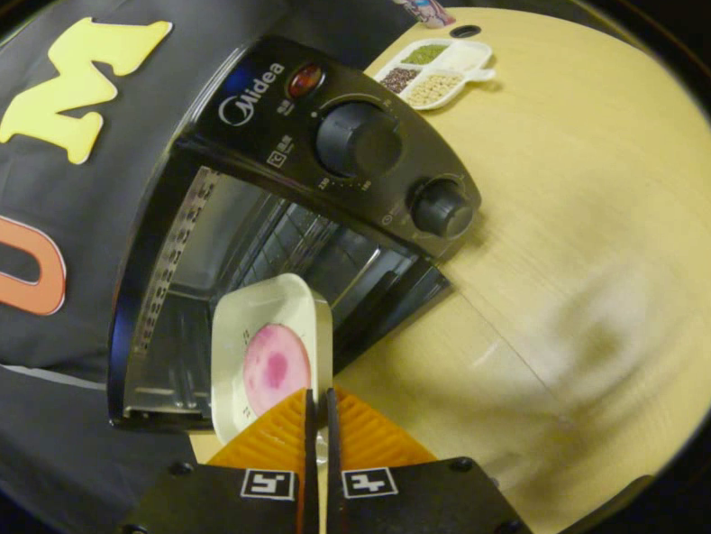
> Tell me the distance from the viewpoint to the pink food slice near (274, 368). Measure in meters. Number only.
0.167
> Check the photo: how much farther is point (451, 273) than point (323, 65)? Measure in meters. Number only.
0.138
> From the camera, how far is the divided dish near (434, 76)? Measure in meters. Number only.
0.259
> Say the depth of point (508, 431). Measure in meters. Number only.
0.149
